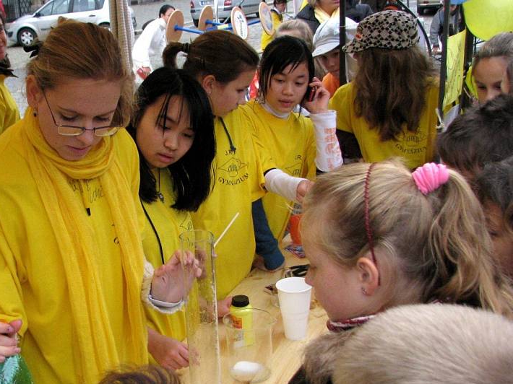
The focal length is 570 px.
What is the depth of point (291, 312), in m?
1.64
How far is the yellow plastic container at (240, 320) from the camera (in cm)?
152.2
